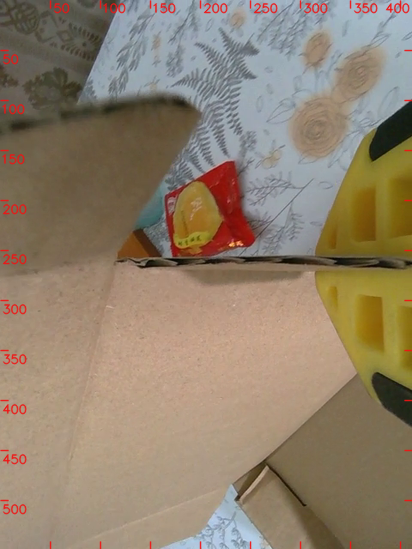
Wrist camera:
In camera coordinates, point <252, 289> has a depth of 9.6 centimetres.
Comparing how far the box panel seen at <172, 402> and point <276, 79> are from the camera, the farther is point <276, 79>.
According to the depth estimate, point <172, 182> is 35.4 centimetres from the camera.
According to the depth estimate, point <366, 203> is 6.9 centimetres from the camera.
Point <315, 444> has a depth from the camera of 28.2 centimetres.
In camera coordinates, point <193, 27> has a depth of 31.0 centimetres.
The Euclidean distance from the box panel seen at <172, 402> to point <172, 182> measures 26.7 centimetres.
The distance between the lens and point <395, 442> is 24.3 centimetres.
